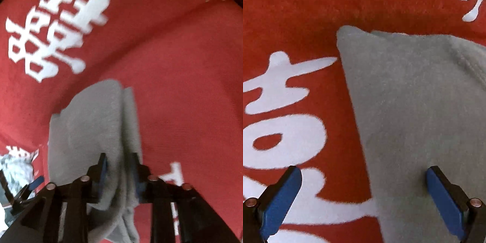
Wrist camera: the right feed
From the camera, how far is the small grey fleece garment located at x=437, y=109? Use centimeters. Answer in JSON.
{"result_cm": 16.5}

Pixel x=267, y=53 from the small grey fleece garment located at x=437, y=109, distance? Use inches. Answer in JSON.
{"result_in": 10.7}

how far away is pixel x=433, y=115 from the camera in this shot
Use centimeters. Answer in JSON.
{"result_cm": 16.3}

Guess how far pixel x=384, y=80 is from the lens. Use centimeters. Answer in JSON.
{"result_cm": 18.8}

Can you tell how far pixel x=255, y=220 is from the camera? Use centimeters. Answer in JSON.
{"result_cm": 5.8}

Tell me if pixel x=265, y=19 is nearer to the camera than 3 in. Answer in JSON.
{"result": false}

